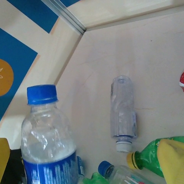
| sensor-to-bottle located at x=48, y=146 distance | 14.2 cm |
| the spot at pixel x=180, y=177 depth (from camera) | 7.7 cm |
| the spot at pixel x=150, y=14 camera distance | 50.2 cm |
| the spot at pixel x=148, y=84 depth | 38.1 cm |
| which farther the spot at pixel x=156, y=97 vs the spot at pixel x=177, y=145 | the spot at pixel x=156, y=97 |
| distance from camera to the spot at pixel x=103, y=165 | 31.9 cm |
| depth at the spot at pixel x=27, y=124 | 14.7 cm |
